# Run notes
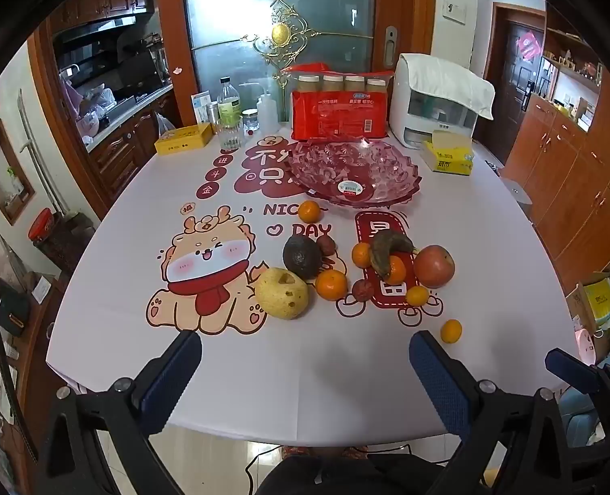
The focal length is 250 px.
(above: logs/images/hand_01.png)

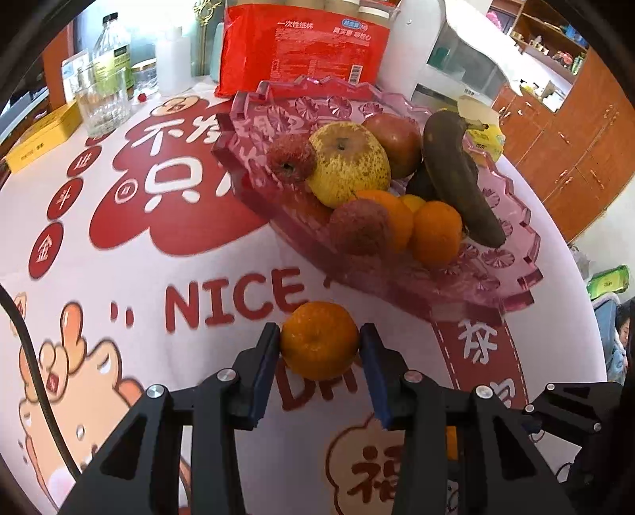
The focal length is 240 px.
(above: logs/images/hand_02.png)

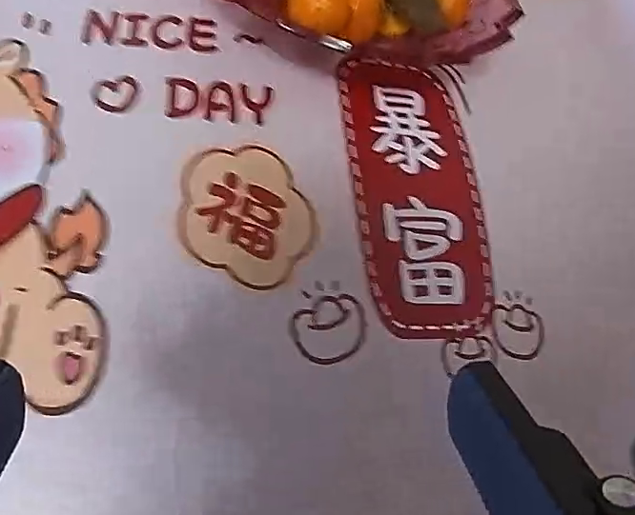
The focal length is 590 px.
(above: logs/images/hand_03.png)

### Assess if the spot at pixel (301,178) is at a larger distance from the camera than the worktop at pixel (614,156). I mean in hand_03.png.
No

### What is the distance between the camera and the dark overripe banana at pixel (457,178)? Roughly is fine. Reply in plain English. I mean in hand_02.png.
143mm from the camera.

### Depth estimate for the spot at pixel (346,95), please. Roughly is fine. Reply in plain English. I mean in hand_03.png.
396mm.

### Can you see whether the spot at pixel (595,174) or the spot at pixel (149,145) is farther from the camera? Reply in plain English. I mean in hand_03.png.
Farther: the spot at pixel (595,174)

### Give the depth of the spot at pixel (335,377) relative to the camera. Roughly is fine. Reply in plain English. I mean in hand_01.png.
Looks like 285mm.

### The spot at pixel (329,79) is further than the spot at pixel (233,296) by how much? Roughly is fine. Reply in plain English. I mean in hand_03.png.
The spot at pixel (329,79) is farther by 78mm.

